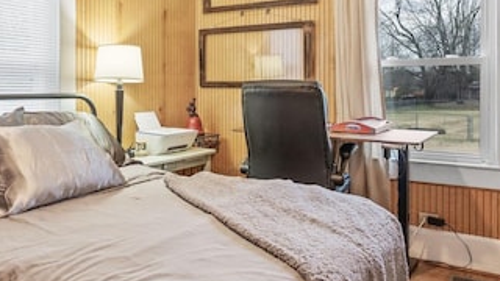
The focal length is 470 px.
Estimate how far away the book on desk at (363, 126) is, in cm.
311.3
